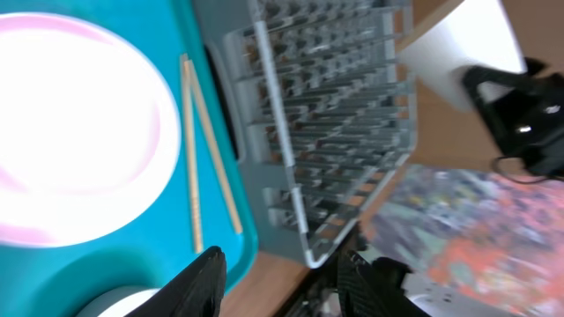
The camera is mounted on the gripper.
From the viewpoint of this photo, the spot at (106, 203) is 0.269 meters away.
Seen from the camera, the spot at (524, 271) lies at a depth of 0.856 meters.
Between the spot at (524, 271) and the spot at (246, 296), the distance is 0.897 meters.
